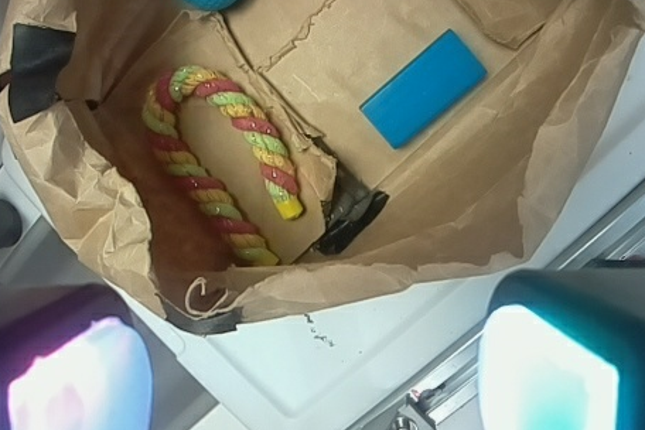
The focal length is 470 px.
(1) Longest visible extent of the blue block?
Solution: 6.3 cm
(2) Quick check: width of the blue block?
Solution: 3.1 cm
